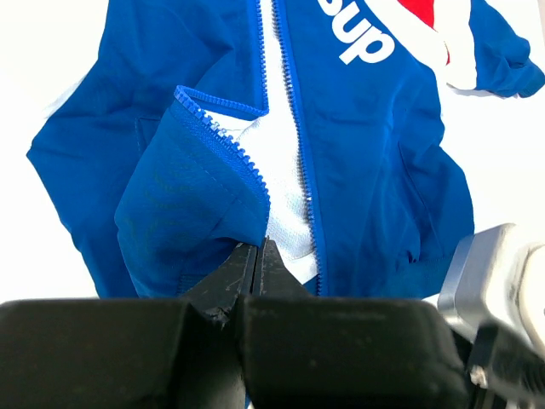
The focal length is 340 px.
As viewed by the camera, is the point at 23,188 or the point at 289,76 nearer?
the point at 23,188

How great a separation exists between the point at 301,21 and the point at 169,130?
189 mm

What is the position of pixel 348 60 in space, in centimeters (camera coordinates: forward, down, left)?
(28.2, -12.4, -6.5)

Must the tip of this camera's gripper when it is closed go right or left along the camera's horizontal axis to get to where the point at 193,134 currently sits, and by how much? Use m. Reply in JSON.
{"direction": "left", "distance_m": 0.026}

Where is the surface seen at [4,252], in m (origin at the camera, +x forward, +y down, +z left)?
(0.165, 0.022, 0.134)

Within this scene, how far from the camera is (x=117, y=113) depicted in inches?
8.01

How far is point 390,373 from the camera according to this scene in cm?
2.9

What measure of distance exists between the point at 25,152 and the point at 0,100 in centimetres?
2.8

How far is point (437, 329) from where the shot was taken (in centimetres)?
3.2

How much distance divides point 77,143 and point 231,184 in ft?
0.38

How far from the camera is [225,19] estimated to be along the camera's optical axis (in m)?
0.23

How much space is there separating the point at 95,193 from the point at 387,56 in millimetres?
260

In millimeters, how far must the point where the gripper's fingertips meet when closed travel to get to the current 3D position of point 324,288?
122

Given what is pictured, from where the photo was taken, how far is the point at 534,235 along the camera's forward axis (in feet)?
0.38

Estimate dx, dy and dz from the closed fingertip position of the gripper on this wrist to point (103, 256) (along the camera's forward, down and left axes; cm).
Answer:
(3.7, 1.1, 8.9)

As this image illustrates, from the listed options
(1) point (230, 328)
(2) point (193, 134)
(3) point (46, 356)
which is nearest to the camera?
(3) point (46, 356)

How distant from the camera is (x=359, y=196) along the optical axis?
0.27 m

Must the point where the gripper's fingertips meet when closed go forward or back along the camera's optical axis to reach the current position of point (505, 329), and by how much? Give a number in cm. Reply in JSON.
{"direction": "back", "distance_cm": 4.4}

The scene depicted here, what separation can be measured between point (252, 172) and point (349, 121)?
6.44 inches

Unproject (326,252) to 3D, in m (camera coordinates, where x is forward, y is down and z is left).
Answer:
(0.257, 0.034, -0.041)

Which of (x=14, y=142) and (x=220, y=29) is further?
(x=220, y=29)

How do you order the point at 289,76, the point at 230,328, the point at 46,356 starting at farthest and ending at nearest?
the point at 289,76 > the point at 230,328 > the point at 46,356

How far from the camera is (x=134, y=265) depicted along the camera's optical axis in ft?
0.47

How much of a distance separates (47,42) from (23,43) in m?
0.01

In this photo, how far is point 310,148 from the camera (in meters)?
0.26

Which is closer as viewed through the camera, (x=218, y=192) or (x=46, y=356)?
(x=46, y=356)

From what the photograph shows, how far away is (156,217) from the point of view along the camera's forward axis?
0.456 ft
